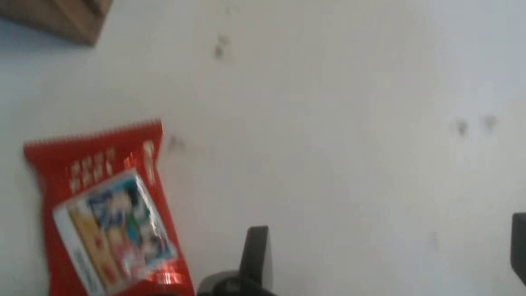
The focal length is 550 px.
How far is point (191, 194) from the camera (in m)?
0.367
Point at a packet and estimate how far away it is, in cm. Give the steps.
Position in the image: (104, 226)
Edges: (43, 239), (171, 216)
Size in the image = sqrt((171 - 43)^2 + (239 - 216)^2) = 130 px
True size ≈ 7.9 cm
Depth = focal length * true size / size in the image = 550 * 7.9 / 130 = 33.4 cm
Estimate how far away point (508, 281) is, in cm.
37.4
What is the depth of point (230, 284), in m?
0.128
